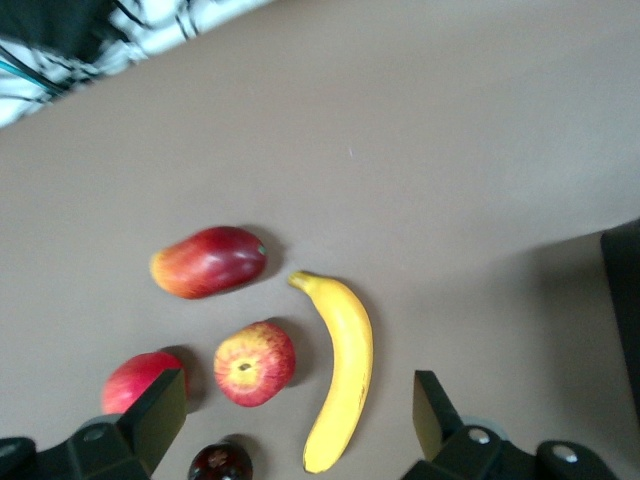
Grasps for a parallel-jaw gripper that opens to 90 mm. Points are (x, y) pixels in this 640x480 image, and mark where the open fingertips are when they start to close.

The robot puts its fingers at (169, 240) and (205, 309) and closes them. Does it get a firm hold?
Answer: Yes

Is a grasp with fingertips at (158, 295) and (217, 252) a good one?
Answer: No

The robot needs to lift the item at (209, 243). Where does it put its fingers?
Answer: [[199, 223], [225, 302]]

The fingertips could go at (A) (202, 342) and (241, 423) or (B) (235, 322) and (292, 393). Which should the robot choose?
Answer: B

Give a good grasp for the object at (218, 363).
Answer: [[232, 323], [286, 399]]

